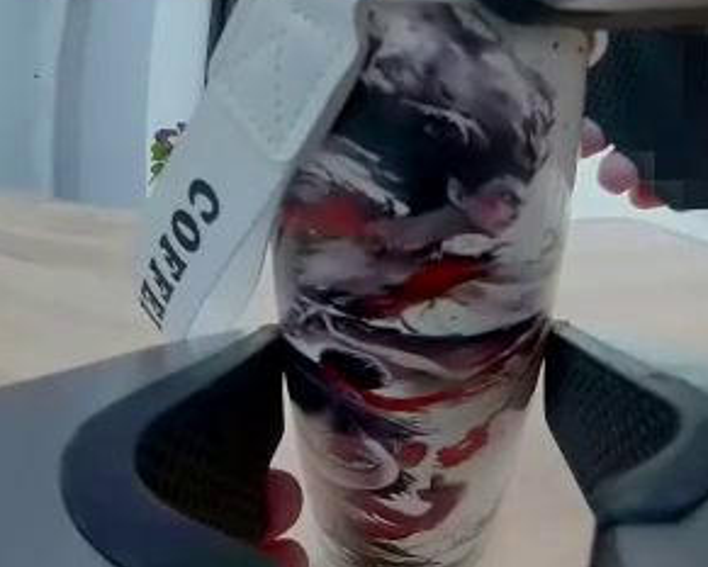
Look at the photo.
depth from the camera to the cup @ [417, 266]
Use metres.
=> 0.062
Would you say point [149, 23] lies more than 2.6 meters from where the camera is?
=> no
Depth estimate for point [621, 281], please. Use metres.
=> 0.335
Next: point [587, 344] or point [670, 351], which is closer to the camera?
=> point [587, 344]
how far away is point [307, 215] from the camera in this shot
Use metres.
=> 0.064
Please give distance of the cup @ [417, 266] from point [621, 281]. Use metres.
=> 0.382
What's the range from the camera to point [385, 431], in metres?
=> 0.083
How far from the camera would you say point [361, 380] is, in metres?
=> 0.077
